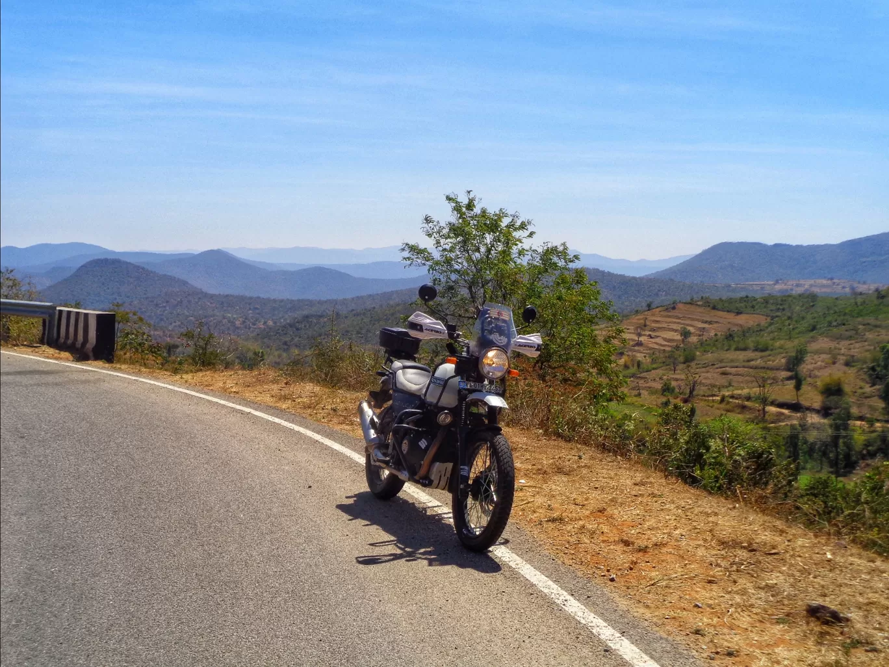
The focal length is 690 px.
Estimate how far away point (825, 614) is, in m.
3.793
